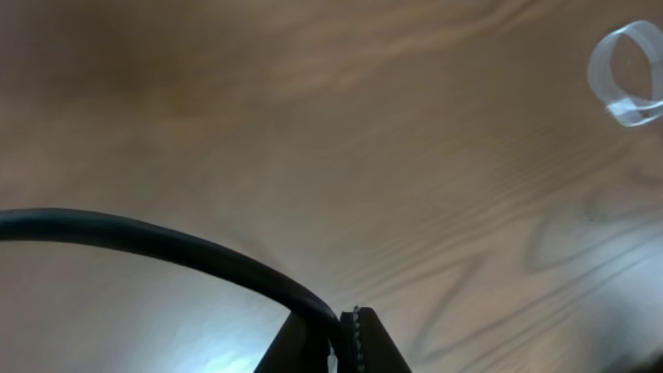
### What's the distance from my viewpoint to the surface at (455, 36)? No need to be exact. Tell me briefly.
The estimated depth of the surface at (455, 36) from the camera is 34 centimeters.

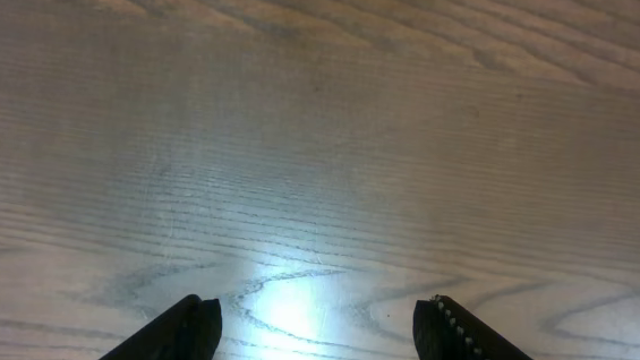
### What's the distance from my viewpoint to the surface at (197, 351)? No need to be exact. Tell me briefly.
The estimated depth of the surface at (197, 351) from the camera is 9 centimeters.

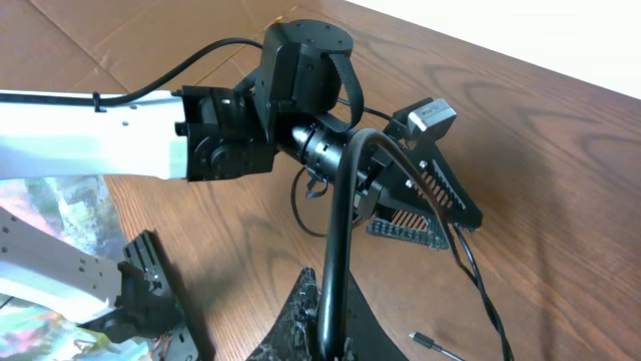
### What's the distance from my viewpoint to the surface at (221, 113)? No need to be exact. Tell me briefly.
The estimated depth of the surface at (221, 113) from the camera is 27 centimeters.

